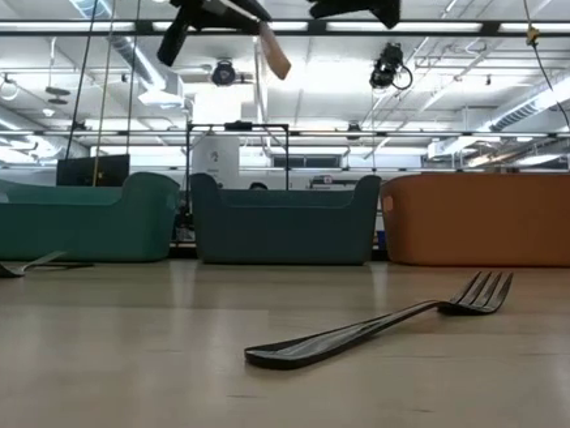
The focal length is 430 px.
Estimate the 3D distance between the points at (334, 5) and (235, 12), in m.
0.114
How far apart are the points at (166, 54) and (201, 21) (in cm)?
5.5
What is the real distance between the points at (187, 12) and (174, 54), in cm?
4.7
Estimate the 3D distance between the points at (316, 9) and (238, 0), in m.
0.083
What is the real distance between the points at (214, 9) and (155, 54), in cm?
8.4
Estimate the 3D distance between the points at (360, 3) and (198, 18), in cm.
17.1
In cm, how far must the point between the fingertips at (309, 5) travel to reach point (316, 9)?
1.3
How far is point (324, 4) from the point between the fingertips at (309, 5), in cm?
1.9
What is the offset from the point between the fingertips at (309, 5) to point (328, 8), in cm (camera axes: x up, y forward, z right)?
0.1, 0.7, 1.9
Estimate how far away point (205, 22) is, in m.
0.455
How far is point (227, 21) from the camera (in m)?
0.462
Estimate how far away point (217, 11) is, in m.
0.458
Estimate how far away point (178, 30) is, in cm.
48.4
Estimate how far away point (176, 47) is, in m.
0.470
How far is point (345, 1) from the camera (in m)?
0.435
